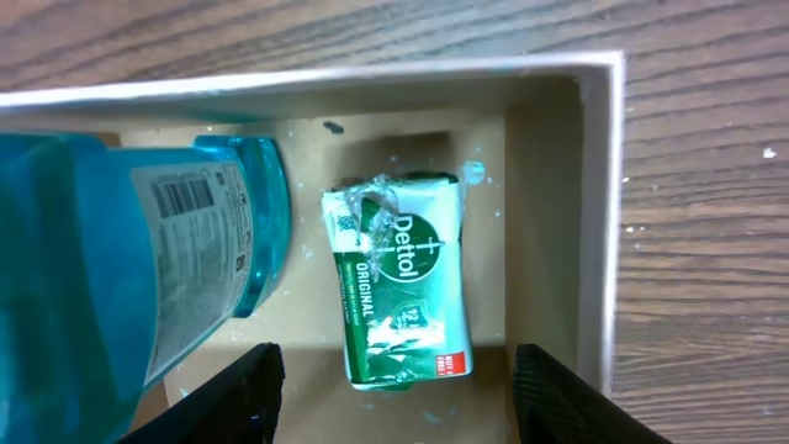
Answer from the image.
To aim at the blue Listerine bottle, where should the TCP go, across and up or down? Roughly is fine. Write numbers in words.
left by six centimetres and up by three centimetres
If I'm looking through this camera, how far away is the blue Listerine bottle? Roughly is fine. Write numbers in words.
nine centimetres
